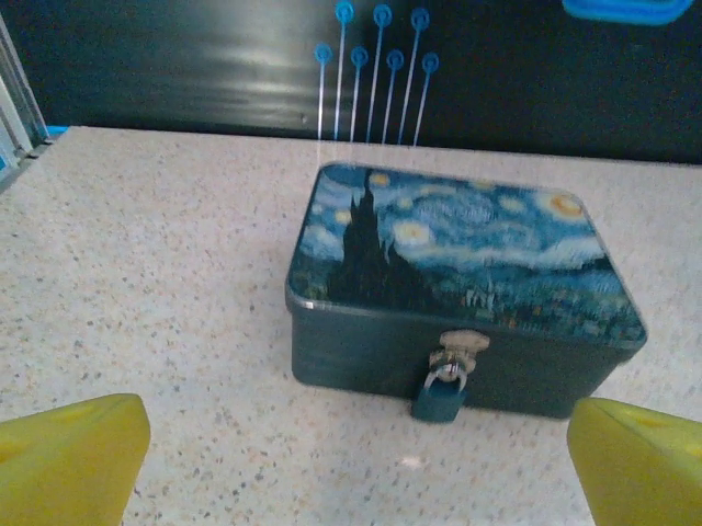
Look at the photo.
Looking at the picture, what's the actual width of the starry-print box seen at column 420, row 271? Answer in a sentence.
For the starry-print box seen at column 420, row 271, the width is 17.2 cm.
Please report the distance between the lens and the starry-print box seen at column 420, row 271. Answer in a sentence.
As far as I can tell, the starry-print box seen at column 420, row 271 is 21.6 cm from the camera.
From the starry-print box seen at column 420, row 271, how far is the tiny bluish-grey metal padlock seen at column 440, row 400? Answer in a sentence.
A straight line from the starry-print box seen at column 420, row 271 to the tiny bluish-grey metal padlock seen at column 440, row 400 would be 6.9 cm long.
How far away does the tiny bluish-grey metal padlock seen at column 440, row 400 sit from the point where this was shot? Answer in a sentence.
From the lens, the tiny bluish-grey metal padlock seen at column 440, row 400 is about 22.2 cm away.
